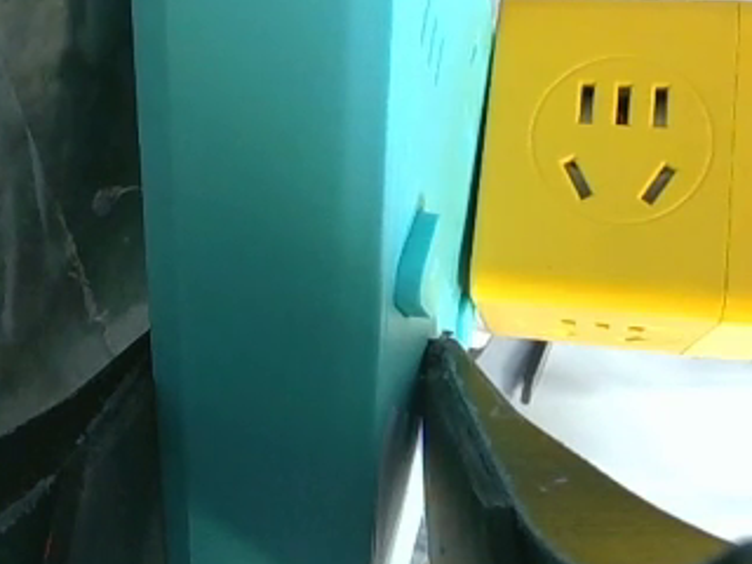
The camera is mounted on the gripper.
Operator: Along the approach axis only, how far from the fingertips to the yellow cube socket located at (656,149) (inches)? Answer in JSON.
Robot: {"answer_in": 1.5}
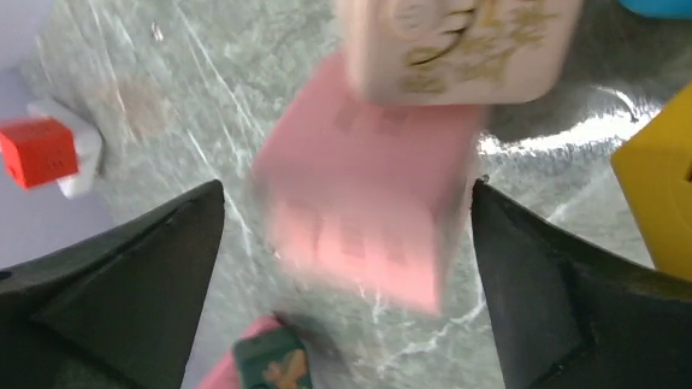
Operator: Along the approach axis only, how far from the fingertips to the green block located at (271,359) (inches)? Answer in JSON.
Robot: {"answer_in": 0.9}
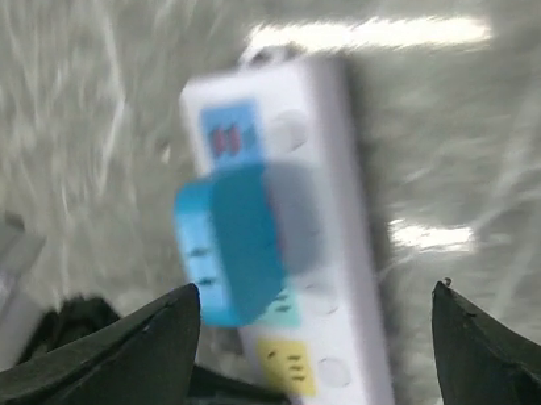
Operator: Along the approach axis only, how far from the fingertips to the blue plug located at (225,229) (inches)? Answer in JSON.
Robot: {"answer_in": 2.6}
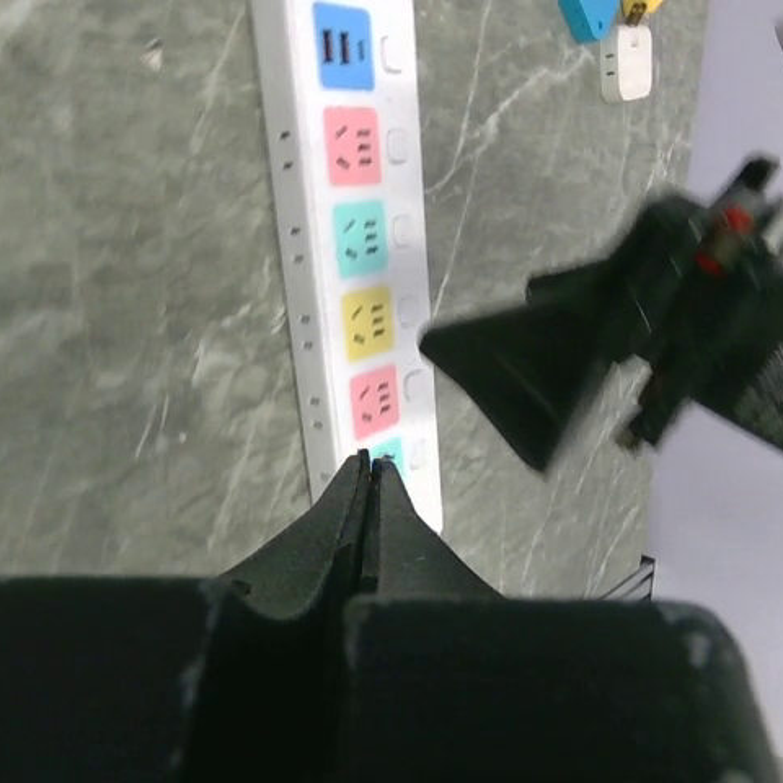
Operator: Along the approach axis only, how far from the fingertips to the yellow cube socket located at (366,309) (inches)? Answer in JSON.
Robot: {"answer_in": 6.1}
